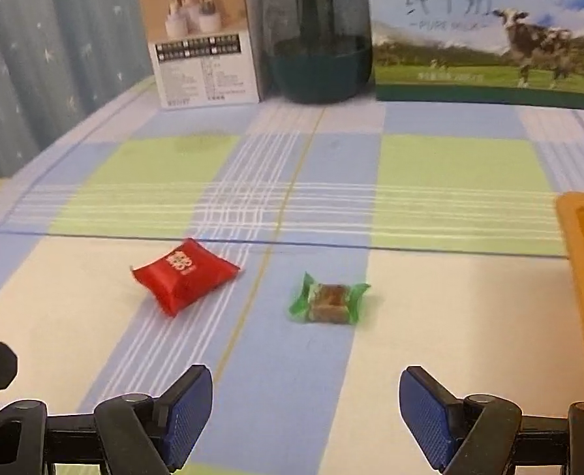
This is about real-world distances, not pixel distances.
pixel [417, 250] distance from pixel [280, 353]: 12.3 centimetres
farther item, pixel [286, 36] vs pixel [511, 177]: pixel [286, 36]
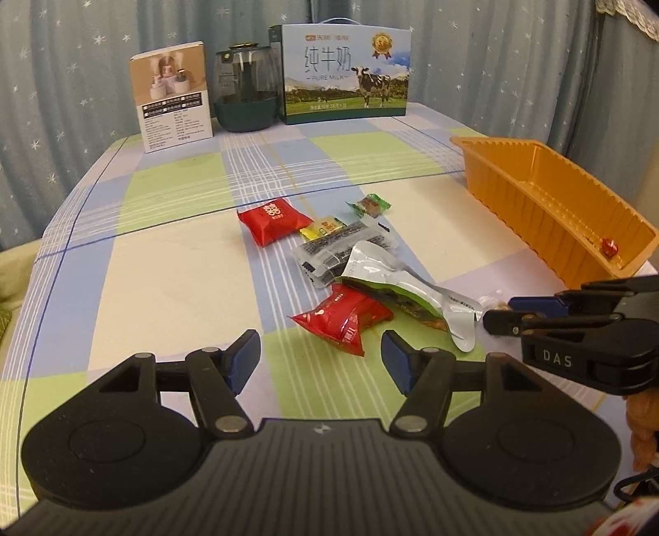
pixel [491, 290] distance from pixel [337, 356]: 15.3 centimetres
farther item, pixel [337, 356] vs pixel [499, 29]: pixel [499, 29]
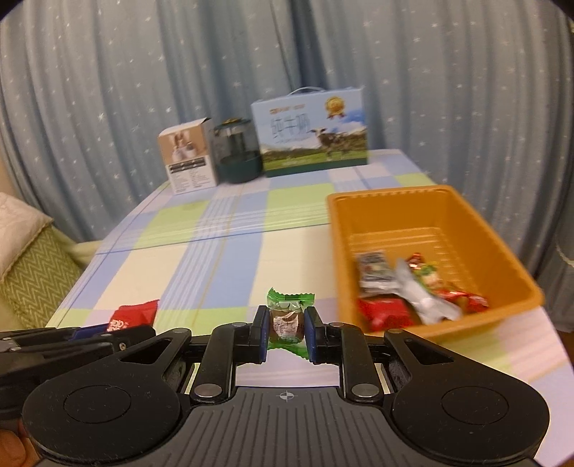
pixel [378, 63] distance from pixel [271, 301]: 84.8 centimetres
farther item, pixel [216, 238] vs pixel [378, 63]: pixel [378, 63]
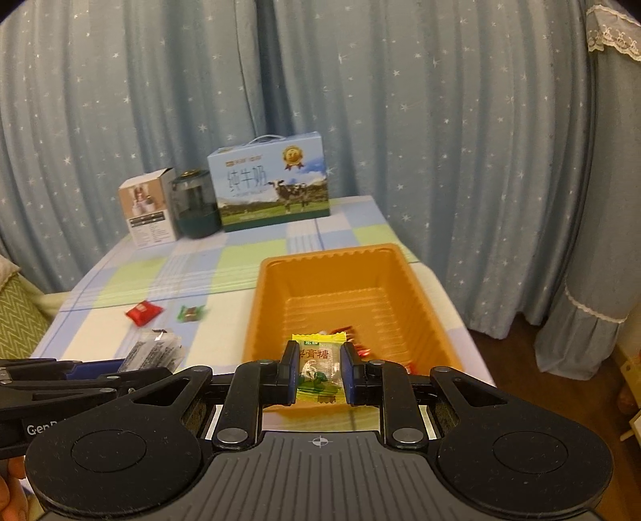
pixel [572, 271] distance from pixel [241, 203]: 128.8 centimetres
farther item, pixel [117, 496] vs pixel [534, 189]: pixel [534, 189]
